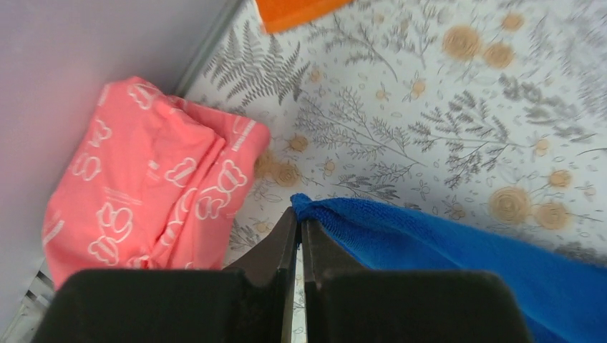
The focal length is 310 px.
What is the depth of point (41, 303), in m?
0.396
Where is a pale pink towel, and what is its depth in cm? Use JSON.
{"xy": [148, 196], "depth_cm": 29.7}
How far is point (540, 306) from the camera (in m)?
0.259
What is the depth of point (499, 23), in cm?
32.9
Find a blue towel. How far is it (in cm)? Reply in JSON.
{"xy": [471, 248], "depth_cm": 24.9}
